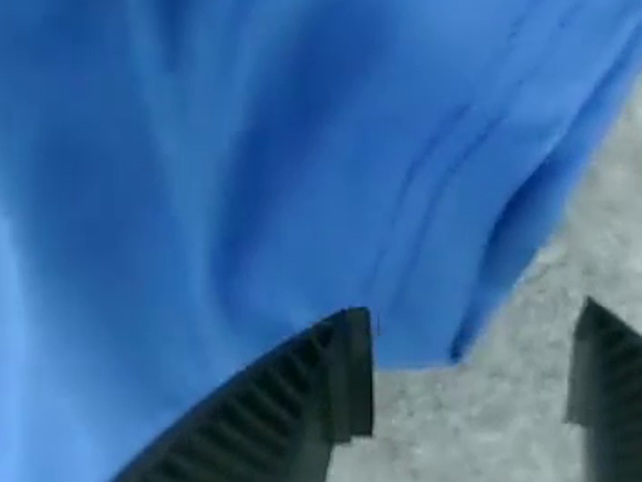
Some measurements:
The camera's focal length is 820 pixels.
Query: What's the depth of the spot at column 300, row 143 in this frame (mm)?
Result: 148mm
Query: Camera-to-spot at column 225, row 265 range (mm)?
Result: 159mm
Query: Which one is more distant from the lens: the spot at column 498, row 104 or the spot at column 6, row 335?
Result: the spot at column 6, row 335
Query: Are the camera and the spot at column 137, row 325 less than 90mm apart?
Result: no
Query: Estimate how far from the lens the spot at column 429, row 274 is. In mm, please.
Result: 149mm
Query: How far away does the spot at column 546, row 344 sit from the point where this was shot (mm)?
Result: 155mm
